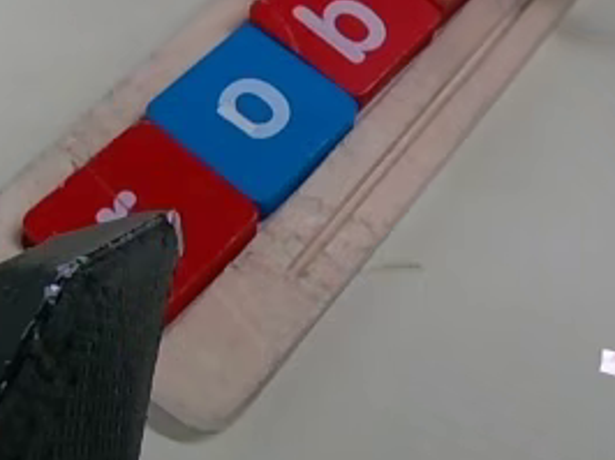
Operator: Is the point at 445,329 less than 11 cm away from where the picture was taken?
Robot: no
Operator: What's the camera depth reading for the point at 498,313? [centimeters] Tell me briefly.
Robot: Roughly 17.3 cm.
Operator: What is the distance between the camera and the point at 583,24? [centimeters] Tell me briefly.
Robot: 20.4 cm, roughly.
